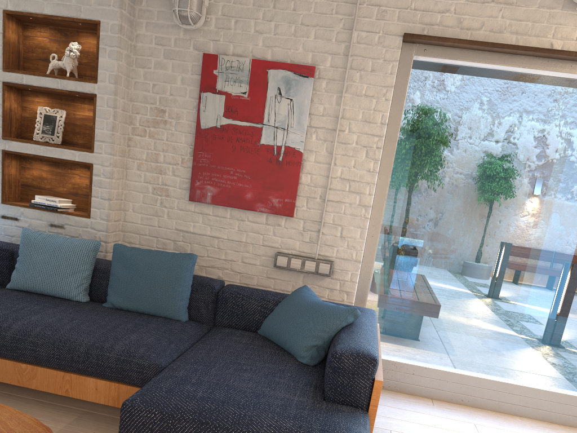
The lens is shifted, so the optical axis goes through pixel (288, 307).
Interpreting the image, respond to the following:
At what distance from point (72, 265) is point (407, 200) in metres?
2.20

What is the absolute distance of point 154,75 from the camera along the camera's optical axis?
331 centimetres

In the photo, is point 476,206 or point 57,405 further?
point 476,206

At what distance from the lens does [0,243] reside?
333 centimetres

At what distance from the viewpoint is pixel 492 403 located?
3.45 m

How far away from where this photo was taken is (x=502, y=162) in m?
3.17

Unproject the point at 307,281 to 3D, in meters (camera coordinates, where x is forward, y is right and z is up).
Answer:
(3.44, 0.13, 0.19)

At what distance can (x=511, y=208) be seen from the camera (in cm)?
322

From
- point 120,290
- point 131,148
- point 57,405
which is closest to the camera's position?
point 57,405

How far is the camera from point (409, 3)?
9.76 feet

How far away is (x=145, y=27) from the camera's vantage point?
3253mm

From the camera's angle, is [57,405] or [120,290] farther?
[120,290]

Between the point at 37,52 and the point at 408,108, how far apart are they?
2.57 meters

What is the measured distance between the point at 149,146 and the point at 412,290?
82.3 inches

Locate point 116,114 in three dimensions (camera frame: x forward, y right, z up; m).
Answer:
(3.25, -1.14, 1.28)

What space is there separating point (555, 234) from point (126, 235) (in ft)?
9.68

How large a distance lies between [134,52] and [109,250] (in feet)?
4.38

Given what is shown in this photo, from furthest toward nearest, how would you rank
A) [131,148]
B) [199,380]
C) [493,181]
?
[131,148] > [493,181] > [199,380]

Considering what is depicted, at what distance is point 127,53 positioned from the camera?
324cm

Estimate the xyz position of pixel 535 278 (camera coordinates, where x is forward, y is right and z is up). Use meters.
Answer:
(3.29, 1.65, 0.20)

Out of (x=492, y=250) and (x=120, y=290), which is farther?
(x=492, y=250)

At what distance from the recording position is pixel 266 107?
10.5ft

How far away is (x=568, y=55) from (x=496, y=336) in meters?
1.77
